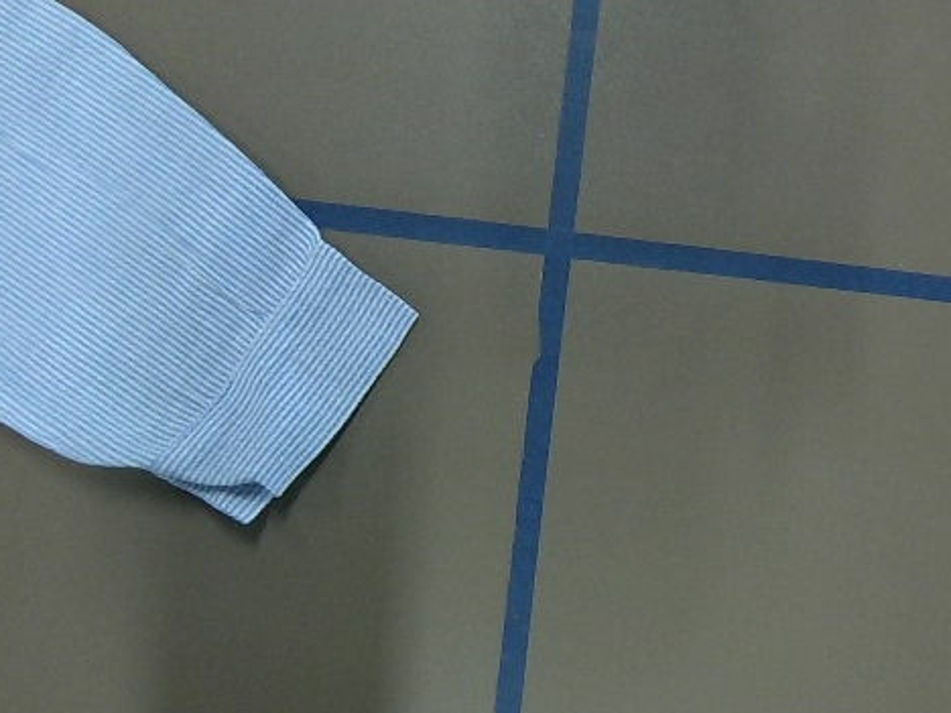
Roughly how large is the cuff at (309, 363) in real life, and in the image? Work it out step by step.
True size ≈ 10.0 cm
Endpoints: (206, 499), (372, 281)
Apparent size = sqrt((372 - 206)^2 + (499 - 281)^2) = 274 px
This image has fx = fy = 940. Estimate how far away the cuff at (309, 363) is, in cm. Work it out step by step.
Depth = focal length * true size / apparent size = 940 * 10.0 / 274 = 34.3 cm
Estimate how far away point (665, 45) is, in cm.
35.5
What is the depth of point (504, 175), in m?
0.353
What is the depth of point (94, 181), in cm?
34.4
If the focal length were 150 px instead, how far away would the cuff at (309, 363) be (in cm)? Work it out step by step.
Depth = focal length * true size / apparent size = 150 * 10.0 / 274 = 5.5 cm
